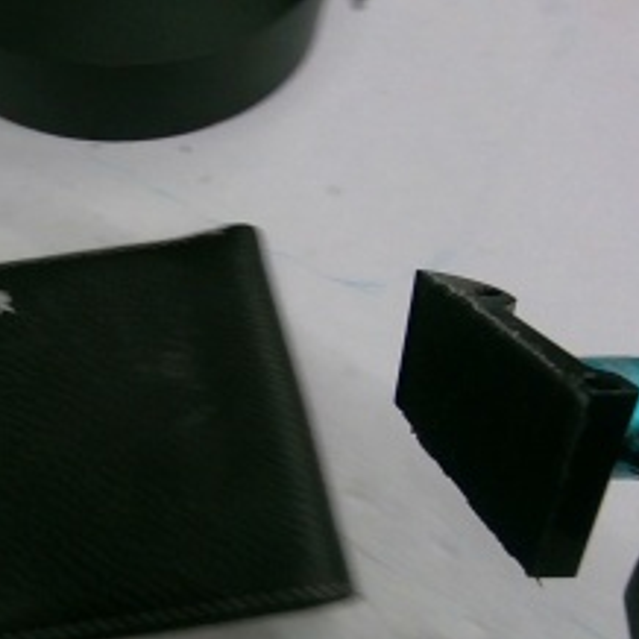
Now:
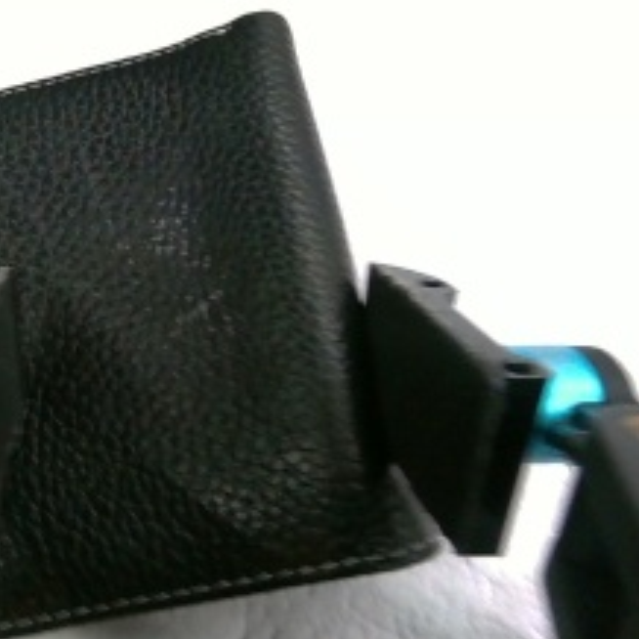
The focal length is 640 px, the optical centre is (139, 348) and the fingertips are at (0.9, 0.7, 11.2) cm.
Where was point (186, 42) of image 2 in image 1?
[190, 236]
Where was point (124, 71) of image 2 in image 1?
[149, 252]
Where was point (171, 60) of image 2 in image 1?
[181, 248]
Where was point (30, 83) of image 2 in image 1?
[84, 253]
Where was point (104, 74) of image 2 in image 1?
[136, 252]
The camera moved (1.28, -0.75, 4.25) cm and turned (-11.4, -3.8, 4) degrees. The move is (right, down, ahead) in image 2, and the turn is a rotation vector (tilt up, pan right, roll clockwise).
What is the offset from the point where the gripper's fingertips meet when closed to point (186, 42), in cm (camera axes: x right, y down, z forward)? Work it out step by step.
Match in image 1: (190, 236)
Lens distortion: small
With the camera's turn undone = (190, 236) rotated by (11.4, 3.8, -4) degrees = (224, 92)
Disparity in y = 92 − 42 = 50 px
Pixels from centre = 92 − 348 = -256 px
Depth = (focal length × move down − pixels from centre × move ahead) / disparity = (640 × (-0.75) − (-256) × 4.25) / 50 = (-480 − (-1088)) / 50 = 608 / 50 = 12.2 cm
Right of the camera = (x − centre x) × depth / focal length = (186 − 139) × 12.2 / 640 = 0.9 cm
Down from the camera = (y − centre y) × depth / focal length = (42 − 348) × 12.2 / 640 = -5.8 cm
Offset = (right, down, depth) − fingertips = (0.9, -5.8, 12.2) − (0.9, 0.7, 11.2) = (0.0, -6.5, 1.0) cm
Is that point where the fingertips would close? no
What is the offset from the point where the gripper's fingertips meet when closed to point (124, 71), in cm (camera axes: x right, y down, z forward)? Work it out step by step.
Match in image 1: (149, 252)
Lens distortion: small
With the camera's turn undone = (149, 252) rotated by (11.4, 3.8, -4) degrees = (182, 113)
Disparity in x = 182 − 124 = 58 px
Pixels from centre = 182 − 139 = 43 px
Depth = (focal length × move right − pixels from centre × move ahead) / disparity = (640 × 1.28 − 43 × 4.25) / 58 = (819.2 − 182.75) / 58 = 636.45 / 58 = 11.0 cm
Right of the camera = (x − centre x) × depth / focal length = (124 − 139) × 11.0 / 640 = -0.3 cm
Down from the camera = (y − centre y) × depth / focal length = (71 − 348) × 11.0 / 640 = -4.8 cm
Offset = (right, down, depth) − fingertips = (-0.3, -4.8, 11.0) − (0.9, 0.7, 11.2) = (-1.2, -5.5, -0.2) cm
Is that point where the fingertips would close? no
